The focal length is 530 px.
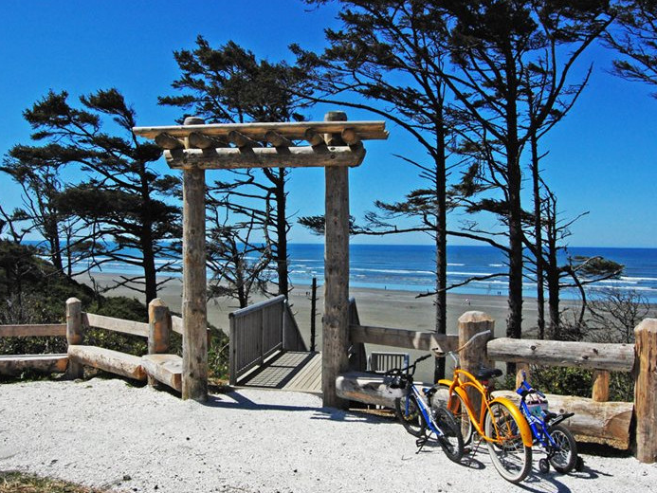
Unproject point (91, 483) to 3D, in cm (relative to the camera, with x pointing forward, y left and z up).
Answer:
(471, 212, -212)

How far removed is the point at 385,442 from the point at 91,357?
503 cm

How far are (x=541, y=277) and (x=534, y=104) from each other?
412 centimetres

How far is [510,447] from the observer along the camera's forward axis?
187 inches

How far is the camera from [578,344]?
17.3 feet

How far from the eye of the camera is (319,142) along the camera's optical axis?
21.4 ft

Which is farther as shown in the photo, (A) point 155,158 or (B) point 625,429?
(A) point 155,158

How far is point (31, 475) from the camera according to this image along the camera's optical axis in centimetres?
487

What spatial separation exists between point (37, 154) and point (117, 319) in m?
11.2

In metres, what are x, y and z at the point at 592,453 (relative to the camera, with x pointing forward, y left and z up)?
(5.34, -2.58, -2.03)

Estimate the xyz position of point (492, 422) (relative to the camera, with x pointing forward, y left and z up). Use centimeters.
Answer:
(476, -144, -155)

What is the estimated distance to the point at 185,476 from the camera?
4.86 meters

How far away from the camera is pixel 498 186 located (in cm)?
1337

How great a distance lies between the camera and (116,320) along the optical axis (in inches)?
327

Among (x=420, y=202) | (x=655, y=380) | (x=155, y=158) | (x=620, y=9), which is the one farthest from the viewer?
(x=155, y=158)

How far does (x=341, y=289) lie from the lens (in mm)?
6643

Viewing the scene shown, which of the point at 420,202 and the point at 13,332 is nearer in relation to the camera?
the point at 13,332

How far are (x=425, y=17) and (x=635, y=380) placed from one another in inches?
387

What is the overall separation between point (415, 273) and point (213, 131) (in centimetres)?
5155

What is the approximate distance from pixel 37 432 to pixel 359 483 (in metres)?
3.86

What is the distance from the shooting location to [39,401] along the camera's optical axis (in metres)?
7.24

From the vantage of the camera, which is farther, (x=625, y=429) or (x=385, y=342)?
(x=385, y=342)

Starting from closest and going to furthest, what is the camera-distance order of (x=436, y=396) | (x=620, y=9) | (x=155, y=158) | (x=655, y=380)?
1. (x=655, y=380)
2. (x=436, y=396)
3. (x=620, y=9)
4. (x=155, y=158)
